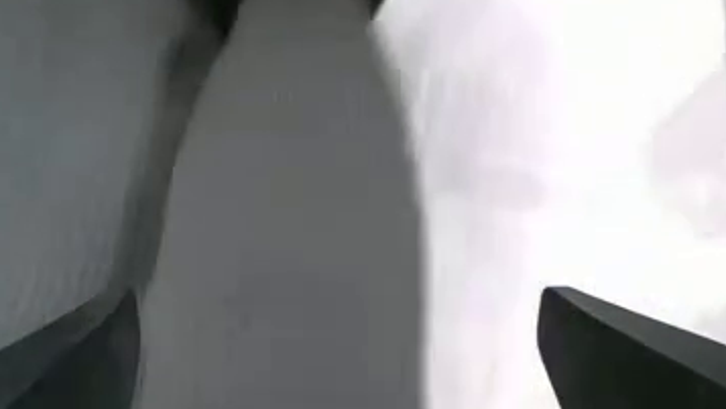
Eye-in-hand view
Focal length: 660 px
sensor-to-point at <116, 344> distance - 0.092 meters.
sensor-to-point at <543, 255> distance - 0.242 meters.
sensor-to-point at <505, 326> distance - 0.225 meters.
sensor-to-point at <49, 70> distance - 0.203 meters.
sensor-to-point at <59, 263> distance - 0.182 meters.
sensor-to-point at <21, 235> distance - 0.181 meters.
